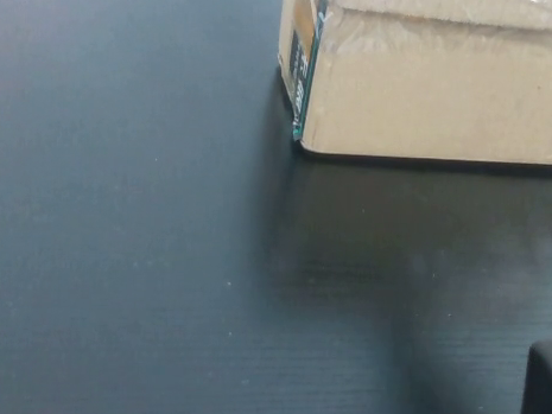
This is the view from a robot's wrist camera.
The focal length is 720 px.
Estimate how far the surface at <380, 114> lies from the surface at <389, 369> in the physical scene. Measure in centimetres. Just the number.
Answer:
15.6
What's the distance to the surface at <241, 254> from the camera position? Measure in centimetres. Just the number.
Answer:
33.2
Taking 97 cm as the threshold, is the surface at <380, 114> beyond it from the camera? Return a boolean.
Answer:
False
So how far is the surface at <429, 368> from the surface at <219, 382>? Measure in centimetres. Just the number.
Answer:
8.7
What is the Euclidean distance between the surface at <534, 120> and the surface at <200, 59>? Measure in centimetres. Just the number.
Answer:
21.2
As seen in the photo, which lies farther from the camera: the surface at <200, 59> or the surface at <429, 368>?
Answer:
surface at <200, 59>
camera to the surface at <389, 369> distance pls
Measure in centimetres. Just the number.
Answer:
28.8
The surface at <534, 120> is how far from the camera? Measure in centimetres. Just the number.
Answer:
40.5
